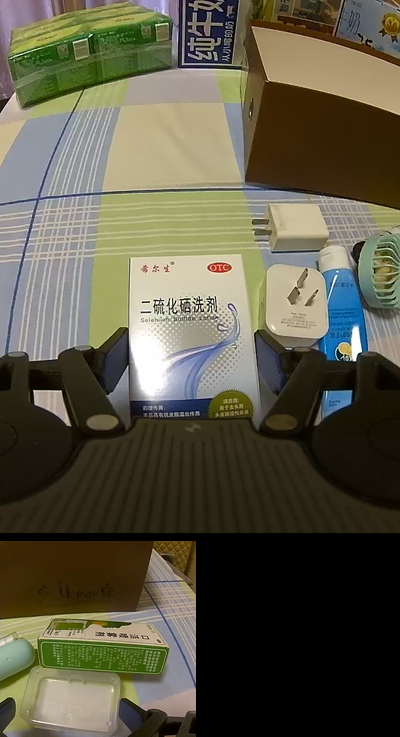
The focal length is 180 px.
How far do you reckon the spot at pixel (37, 624) is from the spot at pixel (53, 702), in cm? Round it.
=> 11
The green spray box near (103, 647) — depth, in cm? Round it.
=> 15
How far back from the lens is the spot at pixel (125, 561), in cm? Round it.
=> 17
the camera and the spot at pixel (88, 720) more than 9.5 centimeters apart?
=> yes
What's the depth of the spot at pixel (53, 702) in this frame, in cm? Round it.
=> 17
depth of the spot at pixel (54, 681)
In cm, please. Round it.
=> 18
Guess how far the spot at pixel (37, 624) is from the lens. In cm, please. Round it.
=> 22
Tell me the distance from the viewpoint to the spot at pixel (111, 721). In cm, please. Round it.
=> 16
